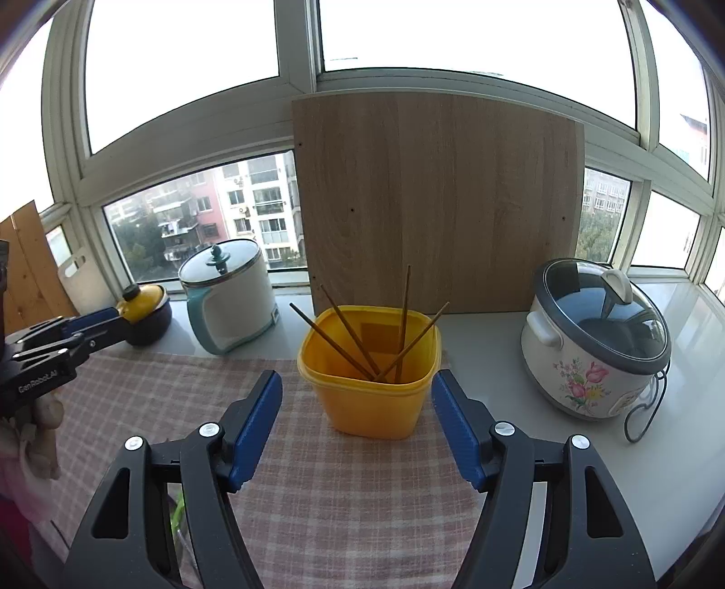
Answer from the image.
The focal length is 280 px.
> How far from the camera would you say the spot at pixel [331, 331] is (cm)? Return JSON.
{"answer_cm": 34.2}
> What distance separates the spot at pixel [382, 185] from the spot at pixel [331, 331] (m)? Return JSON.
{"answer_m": 0.257}
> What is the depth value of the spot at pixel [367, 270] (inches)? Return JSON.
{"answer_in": 19.9}
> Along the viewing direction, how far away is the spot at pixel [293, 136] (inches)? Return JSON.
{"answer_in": 15.7}
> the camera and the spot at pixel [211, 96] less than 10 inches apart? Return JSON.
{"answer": false}
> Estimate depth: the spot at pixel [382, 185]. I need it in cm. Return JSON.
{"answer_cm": 43.1}
